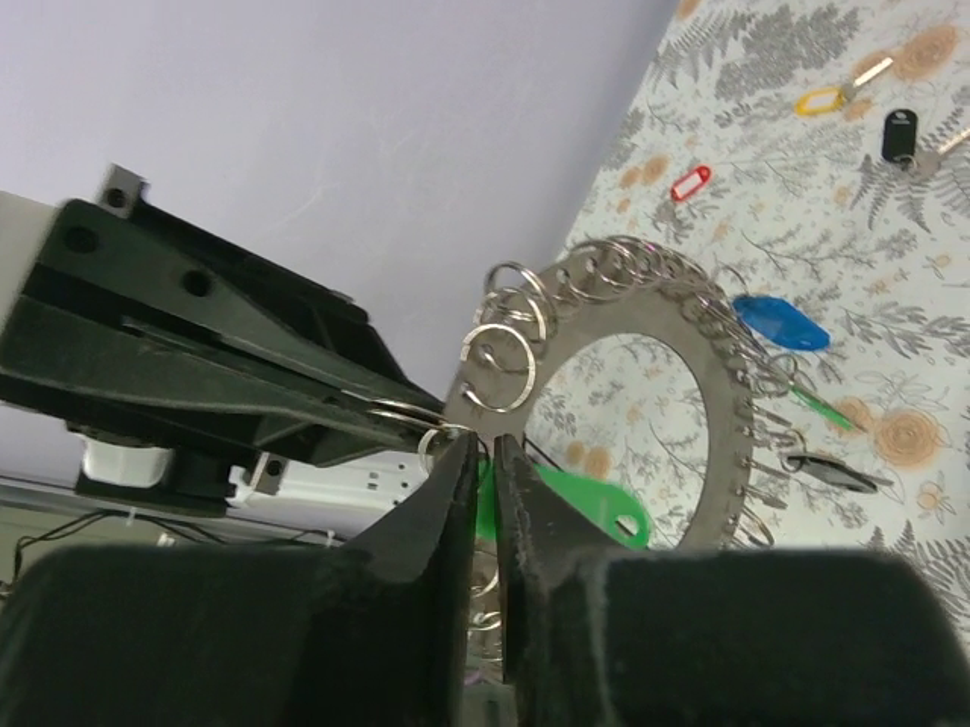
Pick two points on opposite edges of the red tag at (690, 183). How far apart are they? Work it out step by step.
True size ~ 4.8 cm
Edge pixels: (671, 197), (709, 170)
Apparent size = sqrt((709 - 671)**2 + (197 - 170)**2) = 47 px
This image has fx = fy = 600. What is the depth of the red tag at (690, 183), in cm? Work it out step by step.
Depth = focal length * true size / apparent size = 600 * 4.8 / 47 = 61.3 cm
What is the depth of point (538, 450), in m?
0.711
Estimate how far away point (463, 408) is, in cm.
15.5
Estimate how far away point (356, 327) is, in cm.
21.5
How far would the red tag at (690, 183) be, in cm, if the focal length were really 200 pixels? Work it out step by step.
Depth = focal length * true size / apparent size = 200 * 4.8 / 47 = 20.4 cm
